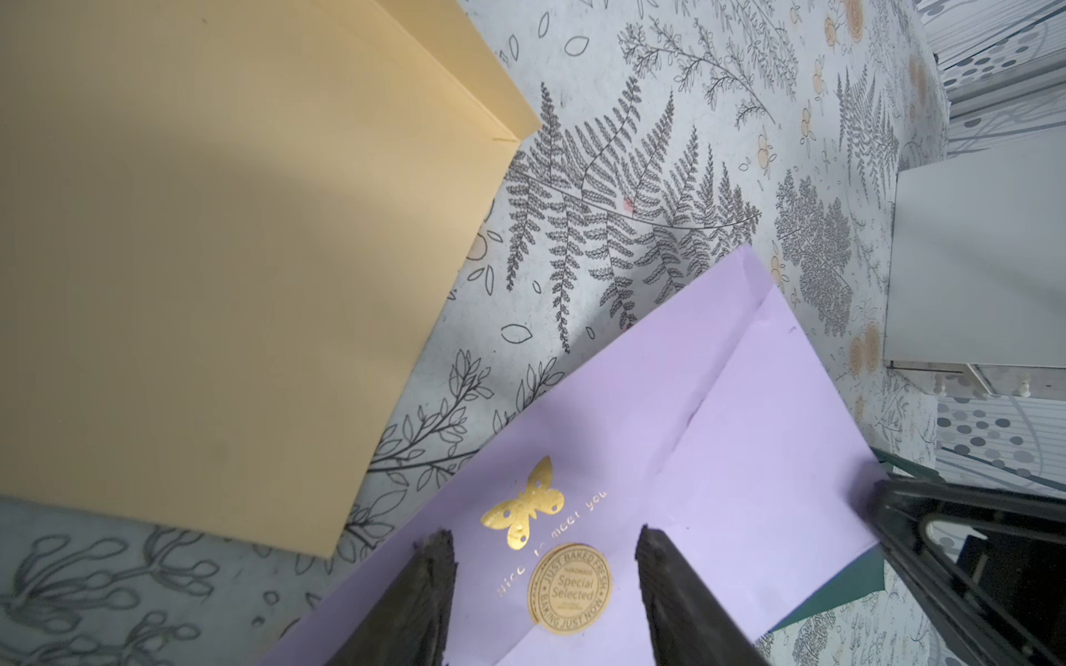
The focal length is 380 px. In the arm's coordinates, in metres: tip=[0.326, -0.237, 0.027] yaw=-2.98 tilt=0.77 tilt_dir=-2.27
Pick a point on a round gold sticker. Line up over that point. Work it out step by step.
Round gold sticker: pixel (572, 574)
Spot straight below the gripper: (509, 524)
Offset right in the image: about 0.021 m
Offset up in the image: about -0.020 m
Image right, in the arm's axes = (cos(yaw), sin(yaw)) = (cos(-2.98), sin(-2.98)) = (-0.987, -0.161)
Image up, in the arm's axes = (-sin(yaw), cos(yaw)) = (0.161, -0.987)
Move = offset right * image right + offset up * image up = 0.021 * (-0.987, -0.161) + (-0.020) * (0.161, -0.987) = (-0.024, 0.016) m
Goal = tip + move = (0.326, -0.237) + (-0.024, 0.016) = (0.302, -0.221) m
Distance to move = sqrt((-0.024)^2 + 0.016^2) = 0.029 m
Lined up before the move (within 0.02 m)? 0.029 >= 0.02, so no
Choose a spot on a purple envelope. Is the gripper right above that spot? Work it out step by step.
Purple envelope: pixel (697, 435)
Spot straight below the gripper: (509, 524)
Offset right in the image: about 0.068 m
Offset up in the image: about 0.017 m
Image right, in the arm's axes = (cos(yaw), sin(yaw)) = (cos(-2.98), sin(-2.98)) = (-0.987, -0.161)
Image up, in the arm's axes = (-sin(yaw), cos(yaw)) = (0.161, -0.987)
Move = offset right * image right + offset up * image up = 0.068 * (-0.987, -0.161) + 0.017 * (0.161, -0.987) = (-0.064, -0.028) m
Goal = tip + move = (0.326, -0.237) + (-0.064, -0.028) = (0.262, -0.265) m
Distance to move = sqrt((-0.064)^2 + (-0.028)^2) = 0.070 m
Lined up (within 0.02 m)? 0.070 >= 0.02, so no
